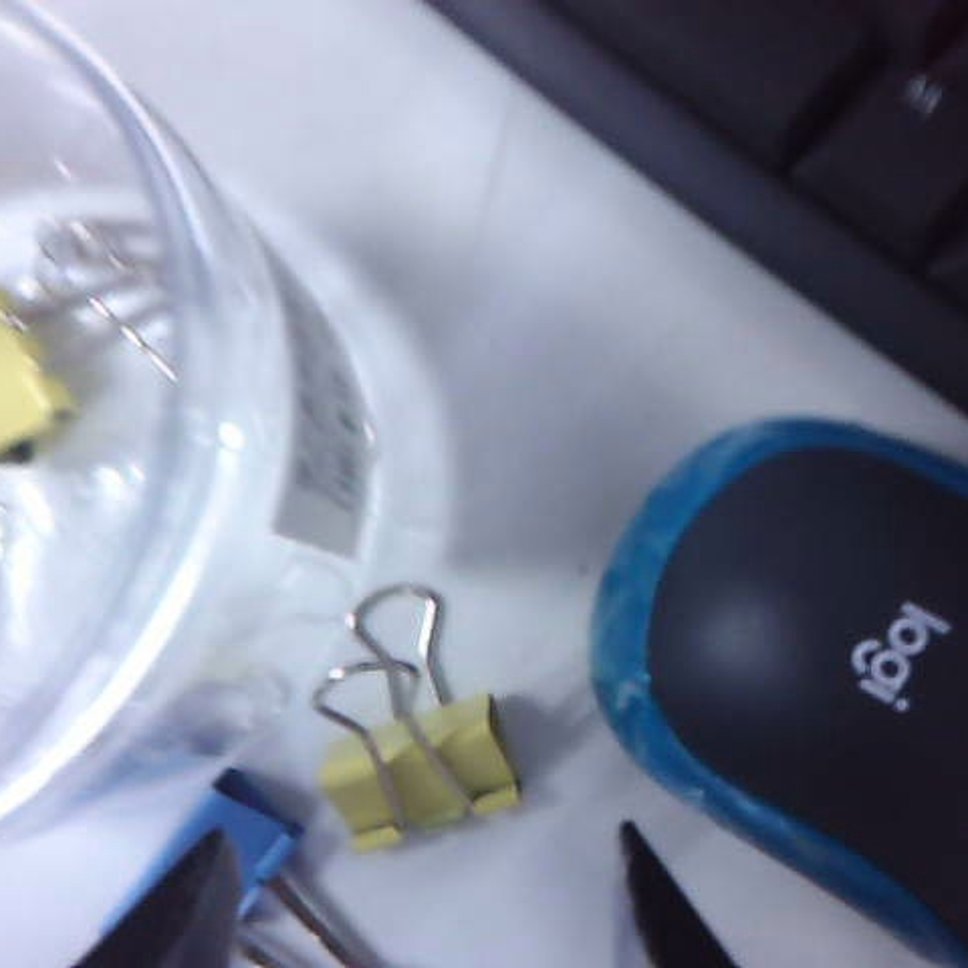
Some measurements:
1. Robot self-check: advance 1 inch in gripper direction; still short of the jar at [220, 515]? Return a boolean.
false
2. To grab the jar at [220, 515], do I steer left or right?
left
